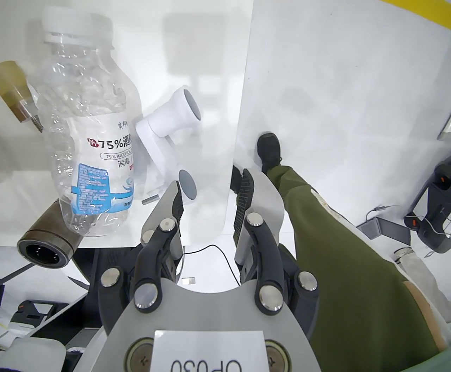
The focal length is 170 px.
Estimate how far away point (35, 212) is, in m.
0.215
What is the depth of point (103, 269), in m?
0.716
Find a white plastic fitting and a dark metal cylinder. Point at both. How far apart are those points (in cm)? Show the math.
White plastic fitting: pixel (169, 123), depth ≈ 14.2 cm
Dark metal cylinder: pixel (46, 240), depth ≈ 15.9 cm
Offset across the image ≈ 16.2 cm
Depth offset = 15.9 - 14.2 = 1.7 cm
Total distance = √(offset across the image² + depth offset²) = √(16.2² + 1.7²) = 16.3 cm
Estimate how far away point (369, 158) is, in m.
0.910
